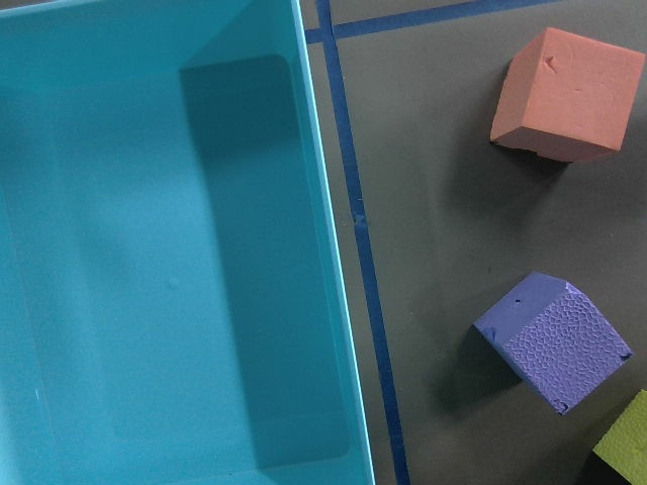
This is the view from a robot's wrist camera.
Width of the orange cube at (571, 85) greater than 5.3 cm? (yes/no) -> Yes.
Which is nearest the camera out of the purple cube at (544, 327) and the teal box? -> The purple cube.
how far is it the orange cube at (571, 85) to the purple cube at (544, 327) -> Approximately 14.9 cm.
